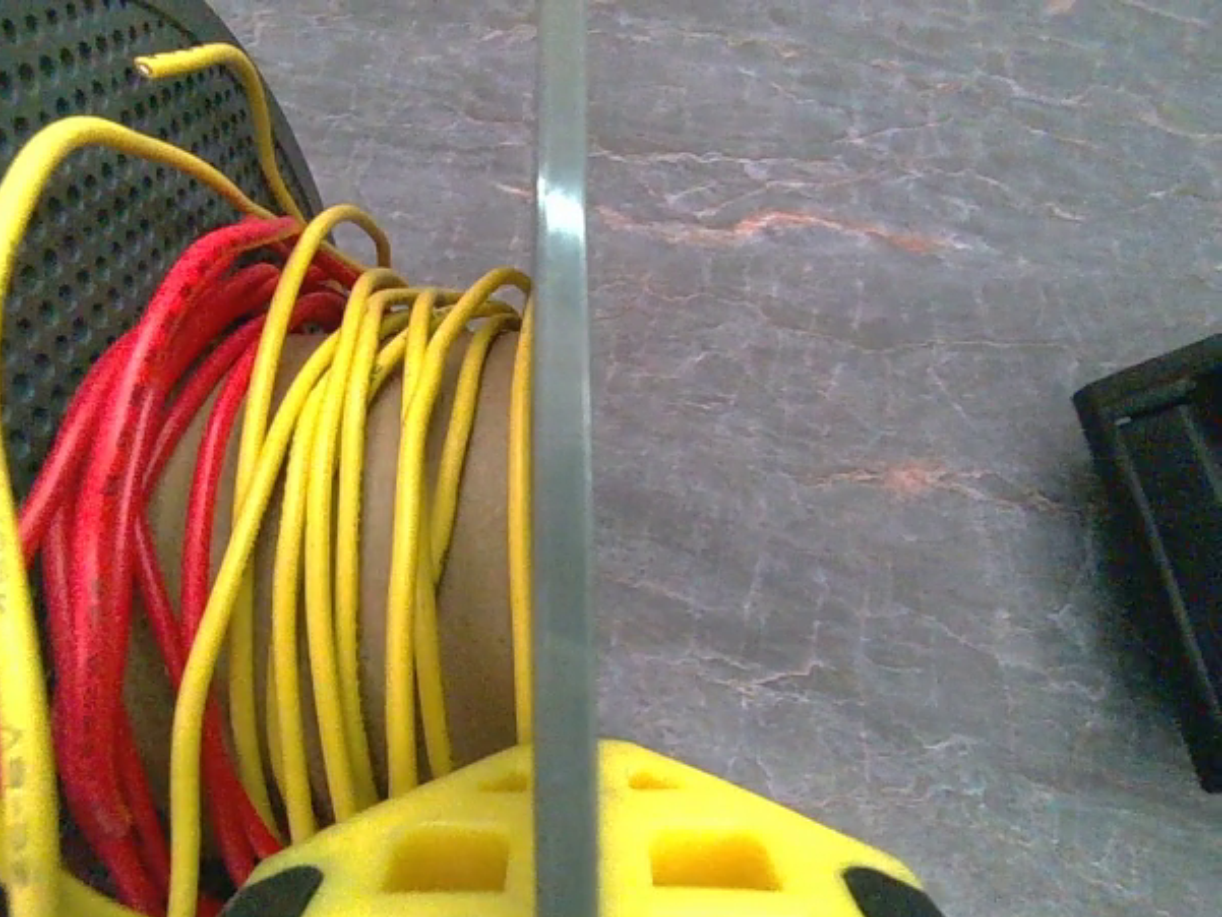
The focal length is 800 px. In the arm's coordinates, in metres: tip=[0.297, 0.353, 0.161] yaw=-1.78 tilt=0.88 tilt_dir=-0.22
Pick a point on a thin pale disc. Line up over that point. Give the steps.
Thin pale disc: pixel (564, 407)
Going straight down, the gripper lands at: (582, 780)
Offset right in the image ≈ -0.001 m
Offset up in the image ≈ 0.021 m
Image right, in the arm's axes = (cos(yaw), sin(yaw)) = (cos(-1.78), sin(-1.78)) = (-0.208, -0.978)
Image up, in the arm's axes = (-sin(yaw), cos(yaw)) = (0.978, -0.208)
Move = offset right * image right + offset up * image up = -0.001 * (-0.208, -0.978) + 0.021 * (0.978, -0.208) = (0.021, -0.003) m
New position = tip + move = (0.297, 0.353) + (0.021, -0.003) = (0.318, 0.350) m
Distance to move = sqrt(0.021^2 + (-0.003)^2) = 0.021 m
Already lined up (within 0.02 m)? 0.021 >= 0.02, so no
